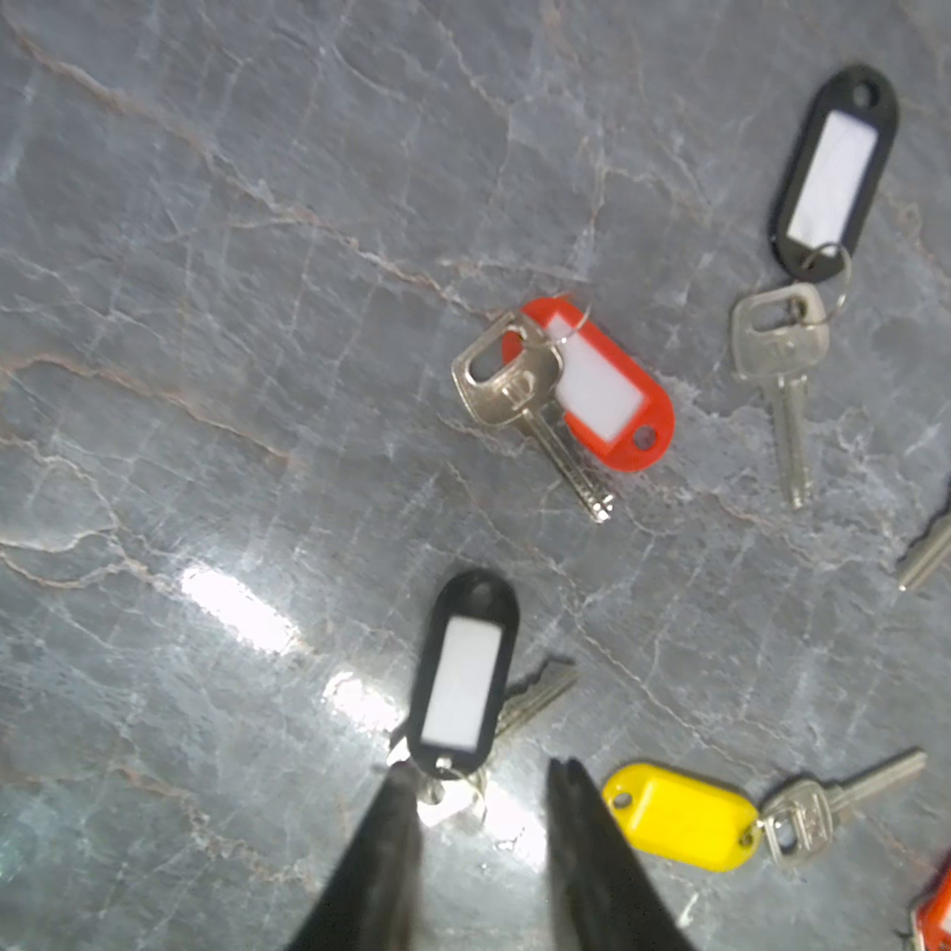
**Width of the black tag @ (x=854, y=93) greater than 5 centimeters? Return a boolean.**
false

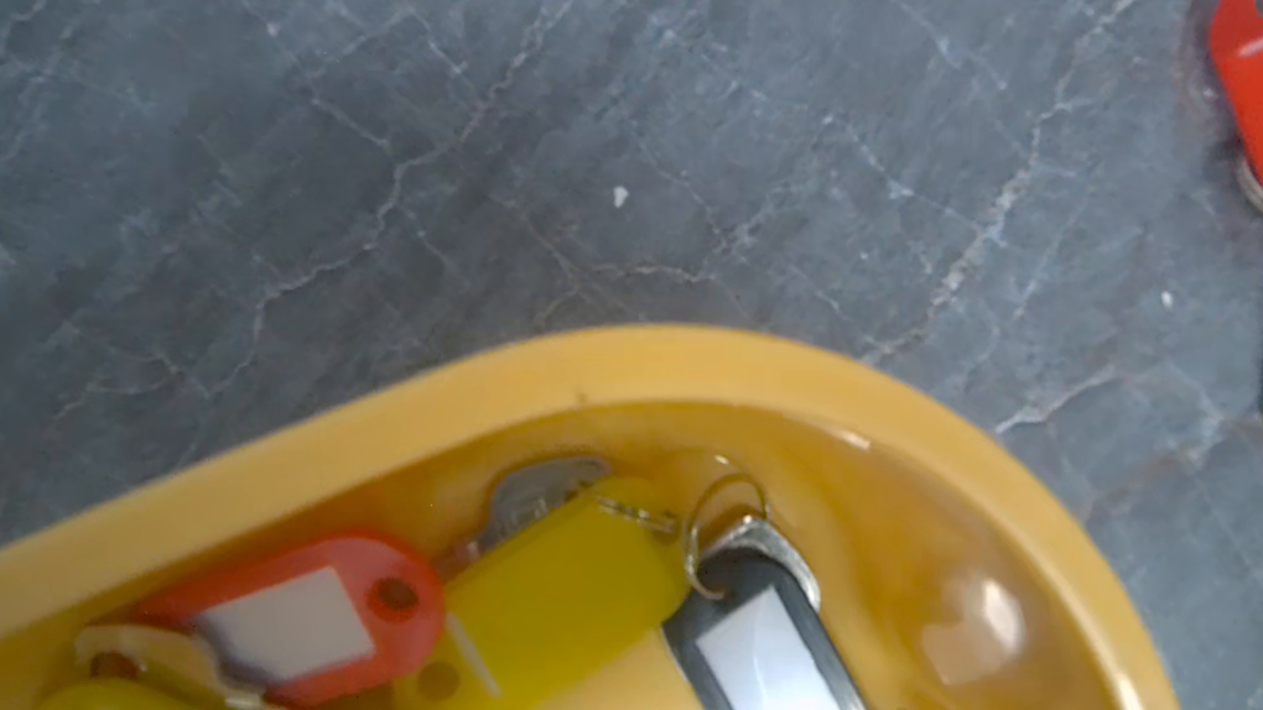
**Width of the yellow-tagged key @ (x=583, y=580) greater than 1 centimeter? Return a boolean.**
true

